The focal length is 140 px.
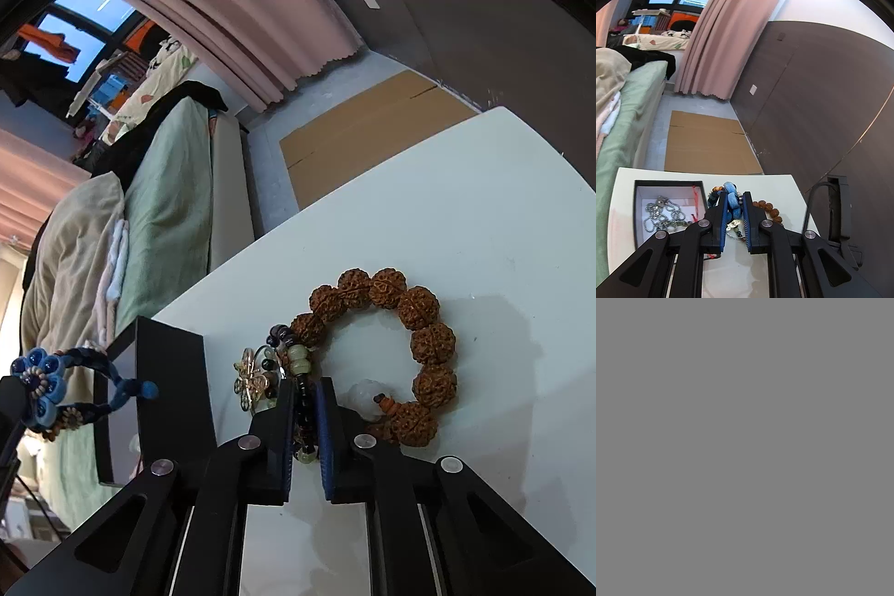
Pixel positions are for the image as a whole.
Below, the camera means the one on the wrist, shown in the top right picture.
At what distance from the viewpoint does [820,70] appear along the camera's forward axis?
63.3cm

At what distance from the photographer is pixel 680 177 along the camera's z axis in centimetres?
23.8

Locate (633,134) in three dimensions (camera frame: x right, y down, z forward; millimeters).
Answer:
(-328, -50, 320)

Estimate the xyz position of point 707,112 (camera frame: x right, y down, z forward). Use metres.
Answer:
(-0.351, -0.348, 1.275)

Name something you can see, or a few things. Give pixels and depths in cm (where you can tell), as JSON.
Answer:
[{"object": "blue flower bracelet", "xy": [731, 201]}, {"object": "black box", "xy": [669, 183], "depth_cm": 17.0}]

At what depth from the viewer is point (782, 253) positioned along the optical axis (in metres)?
0.051

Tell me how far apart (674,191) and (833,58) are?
2.950ft

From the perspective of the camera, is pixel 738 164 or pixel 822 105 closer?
pixel 822 105

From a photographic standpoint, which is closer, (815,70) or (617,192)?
(617,192)

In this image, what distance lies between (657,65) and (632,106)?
21.79 inches

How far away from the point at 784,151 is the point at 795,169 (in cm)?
14.0

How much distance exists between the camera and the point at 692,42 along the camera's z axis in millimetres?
946

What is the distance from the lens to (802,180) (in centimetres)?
71.0

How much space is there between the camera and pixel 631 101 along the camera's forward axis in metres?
0.340

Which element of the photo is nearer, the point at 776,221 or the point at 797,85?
the point at 776,221

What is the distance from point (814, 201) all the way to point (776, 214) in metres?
0.481

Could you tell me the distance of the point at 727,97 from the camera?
153.2 centimetres

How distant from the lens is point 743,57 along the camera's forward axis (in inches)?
47.93
